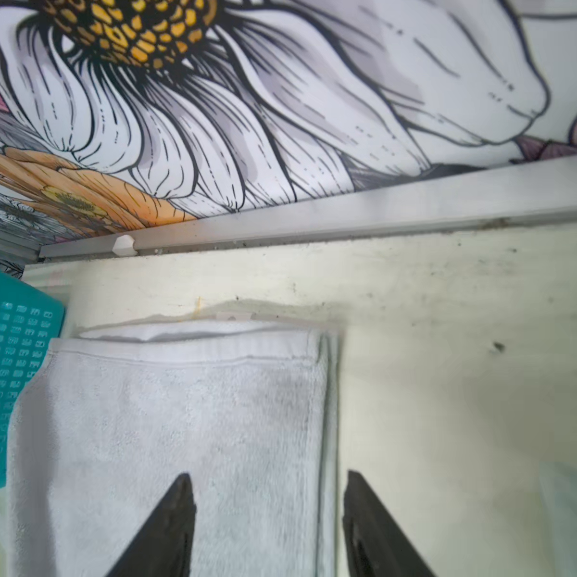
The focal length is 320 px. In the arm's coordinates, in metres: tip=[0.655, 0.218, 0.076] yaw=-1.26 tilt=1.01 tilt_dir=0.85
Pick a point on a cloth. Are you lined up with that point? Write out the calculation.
Cloth: at (144, 403)
Spot straight below the gripper: (347, 473)
Offset right in the picture: about -0.157 m
Offset up in the picture: about 0.034 m
Picture right, in the arm's axes = (cos(yaw), sin(yaw)) = (cos(-1.26), sin(-1.26)) = (0.306, -0.952)
Picture up, in the arm's axes = (-sin(yaw), cos(yaw)) = (0.952, 0.306)
Move = offset right * picture right + offset up * picture up = -0.157 * (0.306, -0.952) + 0.034 * (0.952, 0.306) = (-0.016, 0.160) m
Target = tip + move = (0.655, 0.218) + (-0.016, 0.160) = (0.639, 0.378) m
Distance to move = sqrt((-0.016)^2 + 0.160^2) = 0.161 m
Lined up (within 0.02 m)? 0.161 >= 0.02, so no
